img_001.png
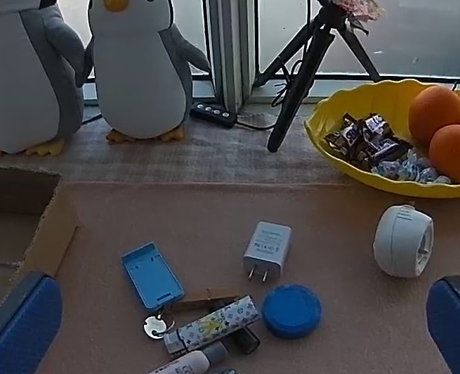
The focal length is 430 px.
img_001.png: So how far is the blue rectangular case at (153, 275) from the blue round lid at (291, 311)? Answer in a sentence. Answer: The straight-line distance between the blue rectangular case at (153, 275) and the blue round lid at (291, 311) is 13.0cm.
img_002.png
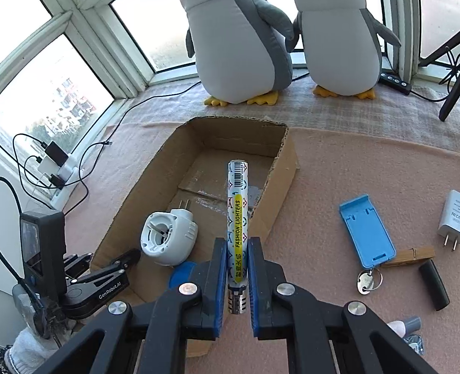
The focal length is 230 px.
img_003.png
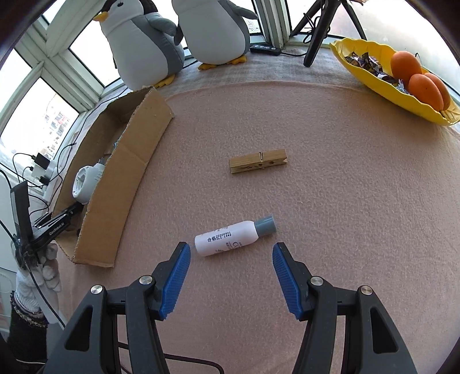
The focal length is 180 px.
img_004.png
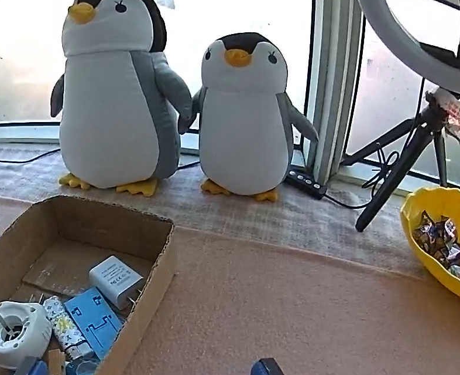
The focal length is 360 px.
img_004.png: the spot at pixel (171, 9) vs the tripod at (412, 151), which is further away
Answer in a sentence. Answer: Comparing how far the spot at pixel (171, 9) and the tripod at (412, 151) are from the camera, the farther is the spot at pixel (171, 9).
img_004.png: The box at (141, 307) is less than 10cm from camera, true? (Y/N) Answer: N
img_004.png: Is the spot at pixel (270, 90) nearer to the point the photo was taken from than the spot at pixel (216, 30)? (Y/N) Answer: Y
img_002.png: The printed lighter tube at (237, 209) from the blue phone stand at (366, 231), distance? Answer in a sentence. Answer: Going straight from the printed lighter tube at (237, 209) to the blue phone stand at (366, 231) covers 16.0cm.
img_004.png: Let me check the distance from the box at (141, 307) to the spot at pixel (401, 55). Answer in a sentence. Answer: In the real scene, the box at (141, 307) and the spot at pixel (401, 55) are separated by 36.3cm, point to point.
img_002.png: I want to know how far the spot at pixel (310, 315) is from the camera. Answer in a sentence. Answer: From where the picture was taken, the spot at pixel (310, 315) is about 6.1cm away.
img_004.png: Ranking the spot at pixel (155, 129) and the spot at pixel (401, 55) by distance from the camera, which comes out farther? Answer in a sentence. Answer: Between the spot at pixel (155, 129) and the spot at pixel (401, 55), the greater distance from the camera belongs to the spot at pixel (155, 129).
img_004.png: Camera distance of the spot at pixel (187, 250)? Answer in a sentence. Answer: The distance between the lens and the spot at pixel (187, 250) is 40.5cm.
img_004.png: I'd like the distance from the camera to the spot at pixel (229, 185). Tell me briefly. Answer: The depth of the spot at pixel (229, 185) is 48.6cm.
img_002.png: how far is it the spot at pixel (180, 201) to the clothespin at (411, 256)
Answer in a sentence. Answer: The distance of the spot at pixel (180, 201) from the clothespin at (411, 256) is about 29.3cm.
